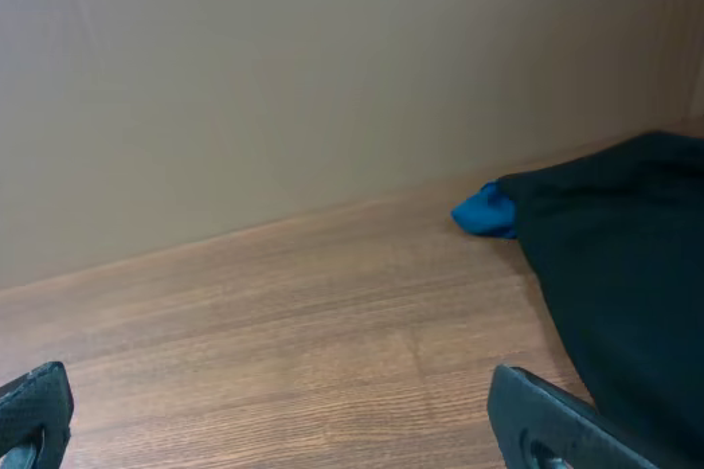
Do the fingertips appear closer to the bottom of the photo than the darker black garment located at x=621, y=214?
yep
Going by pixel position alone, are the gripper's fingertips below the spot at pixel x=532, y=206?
yep
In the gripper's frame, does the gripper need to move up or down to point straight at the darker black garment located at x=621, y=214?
down
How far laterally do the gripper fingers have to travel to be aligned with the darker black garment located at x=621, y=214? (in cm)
right: 29.0
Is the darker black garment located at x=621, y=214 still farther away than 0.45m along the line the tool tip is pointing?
nope
